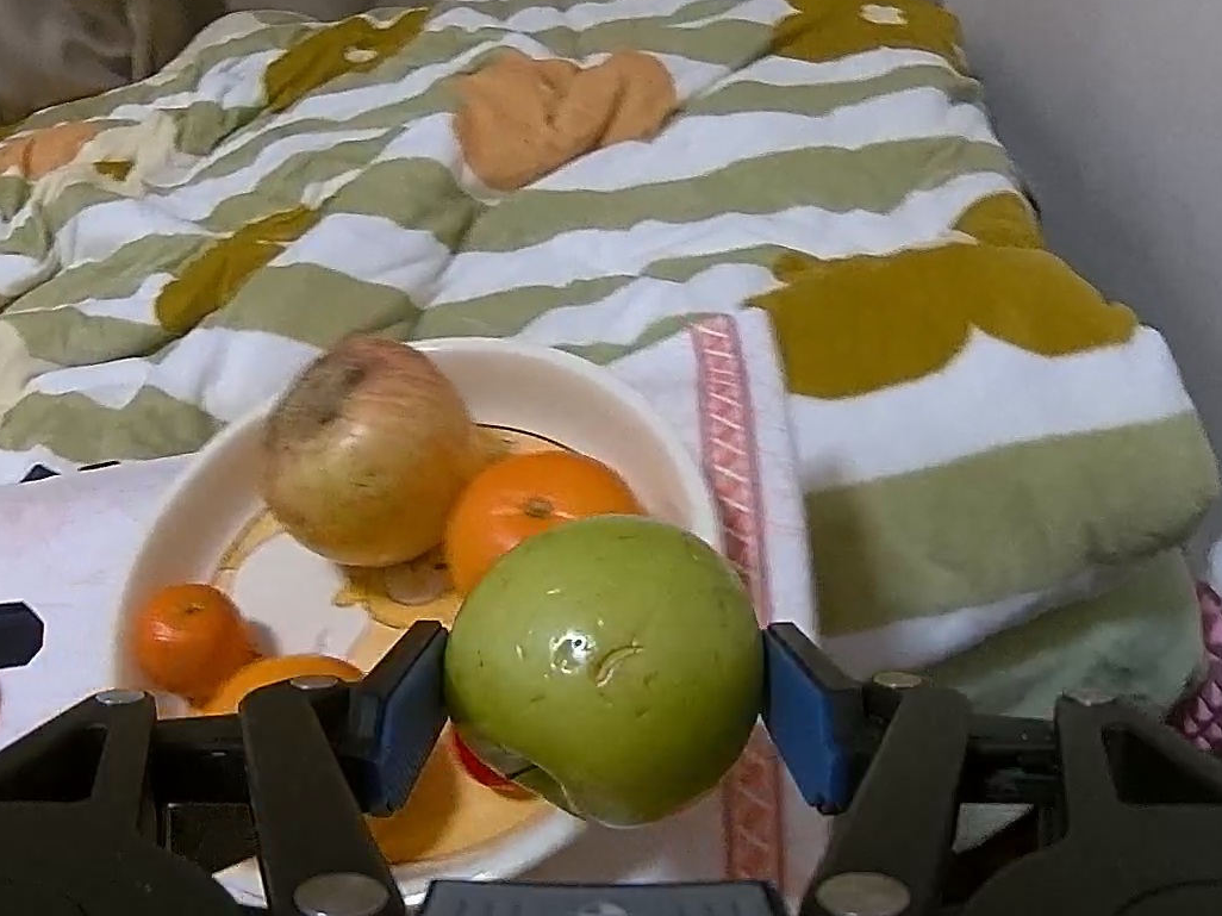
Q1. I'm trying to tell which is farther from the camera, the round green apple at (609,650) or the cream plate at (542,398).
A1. the cream plate

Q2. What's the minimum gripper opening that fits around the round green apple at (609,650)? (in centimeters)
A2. 4.4 cm

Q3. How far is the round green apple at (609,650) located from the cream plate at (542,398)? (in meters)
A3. 0.195 m

